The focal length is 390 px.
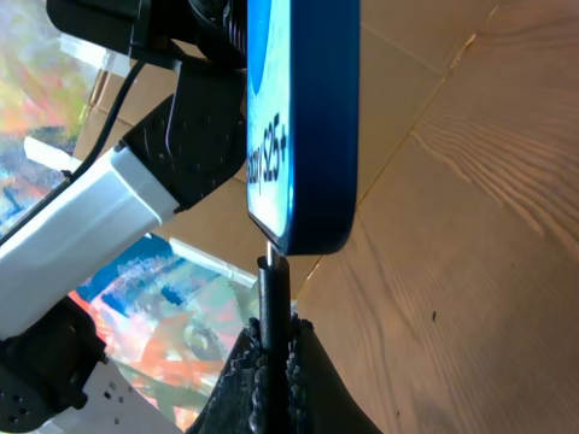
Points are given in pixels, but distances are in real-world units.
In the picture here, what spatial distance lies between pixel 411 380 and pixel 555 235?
0.22 meters

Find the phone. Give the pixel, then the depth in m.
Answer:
(306, 121), 0.050 m

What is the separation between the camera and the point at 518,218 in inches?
17.19

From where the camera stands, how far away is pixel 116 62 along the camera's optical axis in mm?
748

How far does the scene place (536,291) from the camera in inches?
14.73

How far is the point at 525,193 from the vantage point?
17.44 inches

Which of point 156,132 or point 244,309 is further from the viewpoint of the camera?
point 244,309

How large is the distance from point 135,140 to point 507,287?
376 mm

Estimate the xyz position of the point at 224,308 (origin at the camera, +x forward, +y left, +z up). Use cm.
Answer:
(107.7, 18.0, -25.2)

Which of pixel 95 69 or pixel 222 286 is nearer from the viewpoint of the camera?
pixel 95 69

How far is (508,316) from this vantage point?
387 mm

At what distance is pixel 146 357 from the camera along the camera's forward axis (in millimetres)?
1125

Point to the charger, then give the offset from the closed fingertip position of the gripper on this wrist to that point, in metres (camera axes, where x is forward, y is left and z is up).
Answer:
(272, 287), offset (-0.010, -0.002, 0.019)

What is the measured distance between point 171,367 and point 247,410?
1.21 m

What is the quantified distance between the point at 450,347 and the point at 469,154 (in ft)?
0.93

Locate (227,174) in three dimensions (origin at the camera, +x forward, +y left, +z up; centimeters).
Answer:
(22.6, 3.6, 2.5)

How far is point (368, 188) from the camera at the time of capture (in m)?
0.86

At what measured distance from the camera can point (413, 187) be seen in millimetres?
683

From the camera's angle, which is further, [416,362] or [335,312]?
[335,312]
